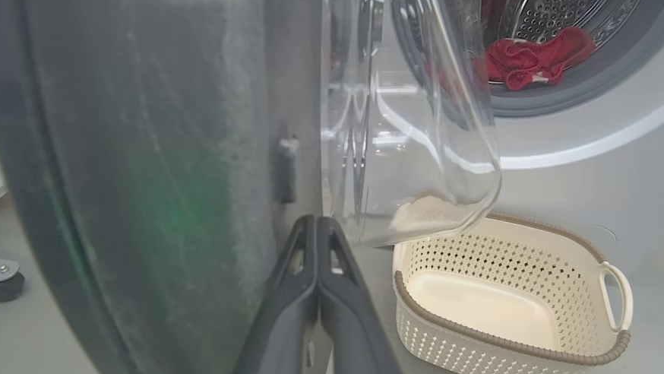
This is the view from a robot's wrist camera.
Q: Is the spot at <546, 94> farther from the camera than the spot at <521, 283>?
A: No
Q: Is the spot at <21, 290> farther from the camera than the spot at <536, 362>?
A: Yes
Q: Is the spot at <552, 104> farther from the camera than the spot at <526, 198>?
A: No
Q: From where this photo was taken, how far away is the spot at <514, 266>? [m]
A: 0.612 m
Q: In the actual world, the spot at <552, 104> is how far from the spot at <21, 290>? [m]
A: 0.854 m
